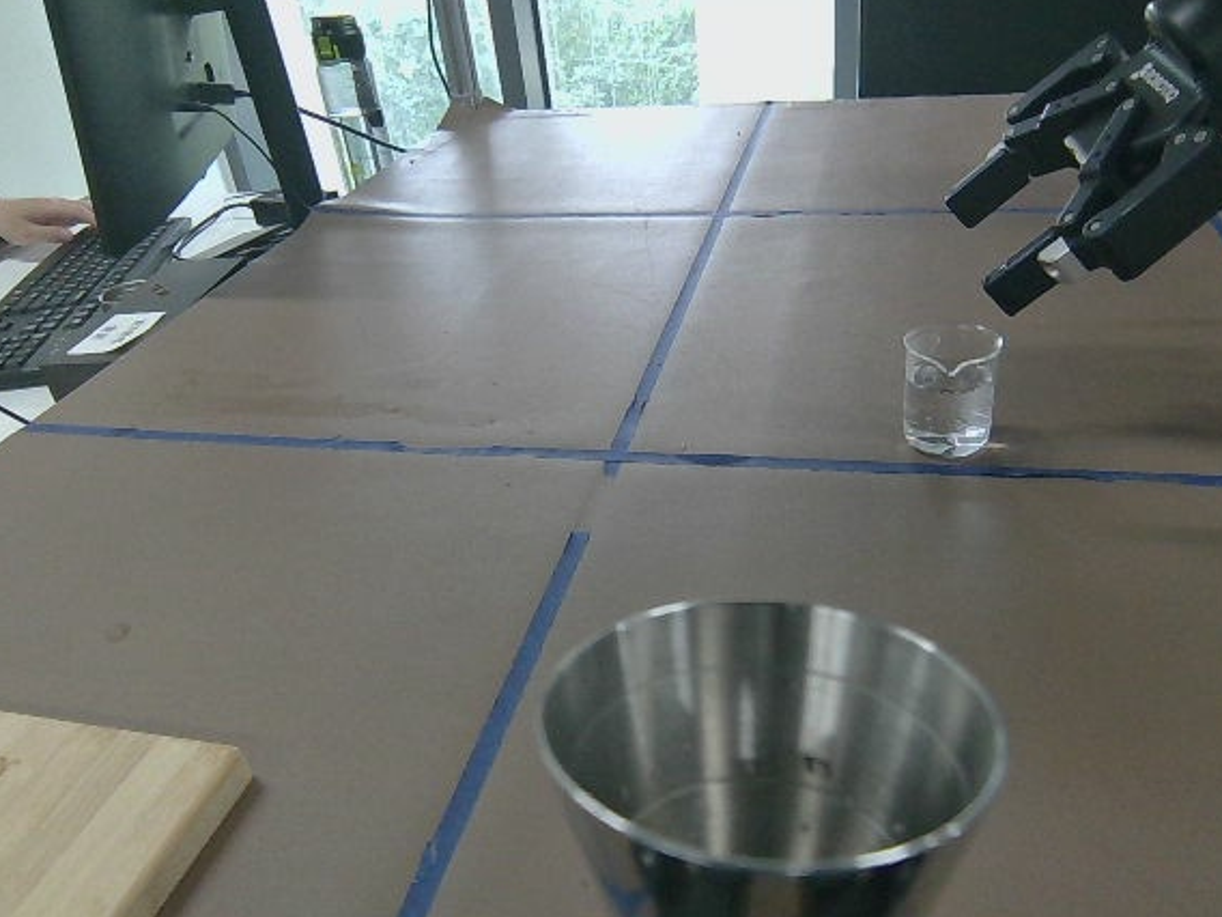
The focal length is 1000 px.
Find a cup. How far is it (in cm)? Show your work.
Location: (949, 358)
Edge pixels: (904, 391), (992, 391)
Size in the image = 992 - 904 = 88 px
Physical size ≈ 4.5 cm
Depth = focal length * physical size / size in the image = 1000 * 4.5 / 88 = 51.1 cm
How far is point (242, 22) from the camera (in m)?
0.949
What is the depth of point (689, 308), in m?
0.728
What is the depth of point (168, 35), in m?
0.902
